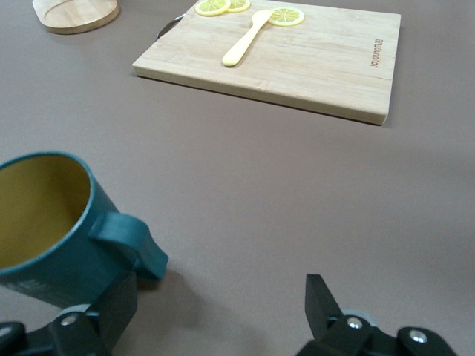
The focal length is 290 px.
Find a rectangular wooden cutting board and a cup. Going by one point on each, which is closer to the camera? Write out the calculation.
Rectangular wooden cutting board: at (327, 64), depth ≈ 36.4 cm
Cup: at (68, 242), depth ≈ 14.7 cm
Comparison: 14.7 < 36.4
Answer: cup
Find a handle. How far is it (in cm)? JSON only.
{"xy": [124, 230], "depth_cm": 16.3}
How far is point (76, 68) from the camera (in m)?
0.423
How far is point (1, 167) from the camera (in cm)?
18.1
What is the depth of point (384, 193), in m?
0.266
